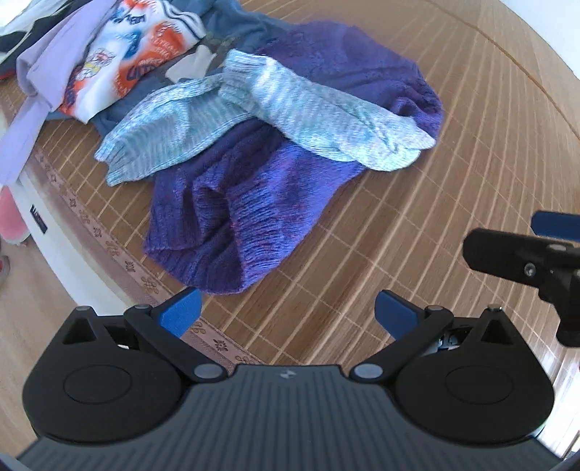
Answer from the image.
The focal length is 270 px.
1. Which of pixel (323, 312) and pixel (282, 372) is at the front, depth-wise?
pixel (282, 372)
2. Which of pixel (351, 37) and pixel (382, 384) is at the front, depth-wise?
pixel (382, 384)
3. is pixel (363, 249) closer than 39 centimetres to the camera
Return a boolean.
true
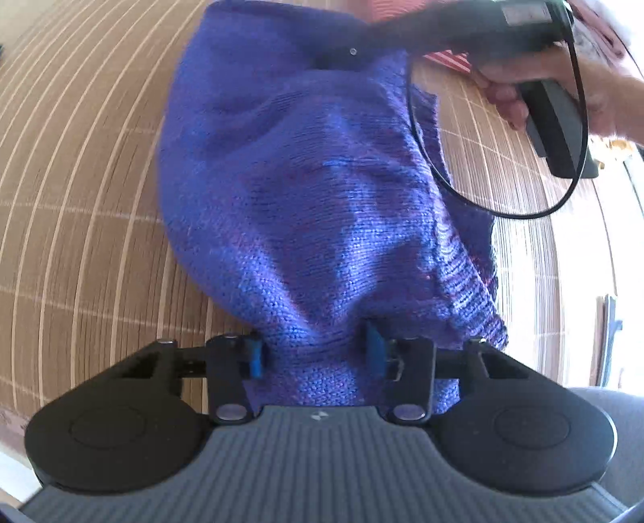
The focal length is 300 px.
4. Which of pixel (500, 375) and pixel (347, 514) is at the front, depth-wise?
pixel (347, 514)
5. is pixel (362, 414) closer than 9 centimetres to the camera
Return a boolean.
true
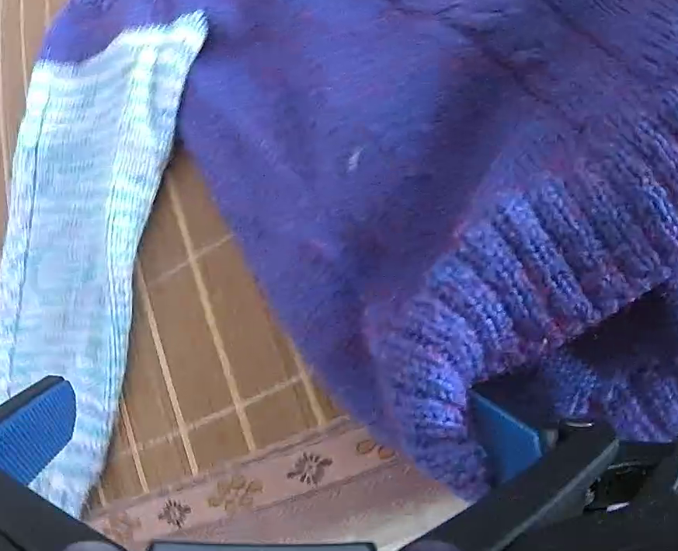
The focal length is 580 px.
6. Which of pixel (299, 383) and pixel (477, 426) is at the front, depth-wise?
pixel (477, 426)
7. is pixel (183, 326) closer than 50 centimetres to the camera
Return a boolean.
true
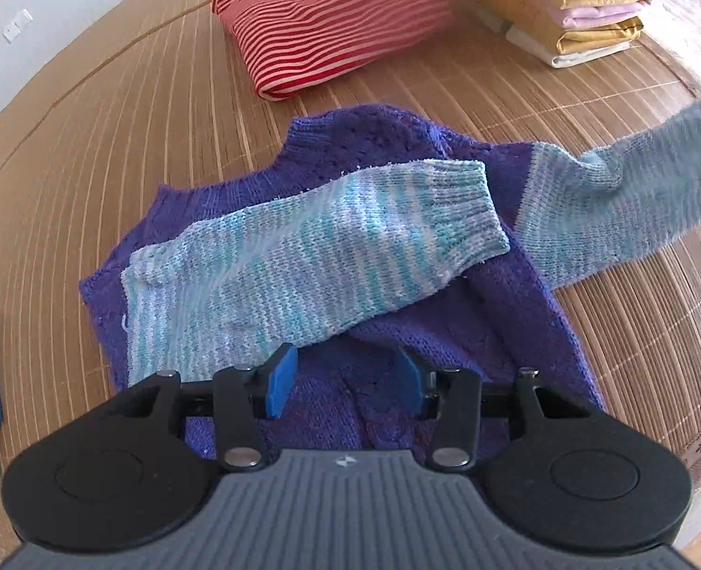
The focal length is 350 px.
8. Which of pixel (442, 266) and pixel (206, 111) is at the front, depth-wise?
pixel (442, 266)
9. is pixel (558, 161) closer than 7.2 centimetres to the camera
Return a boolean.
false
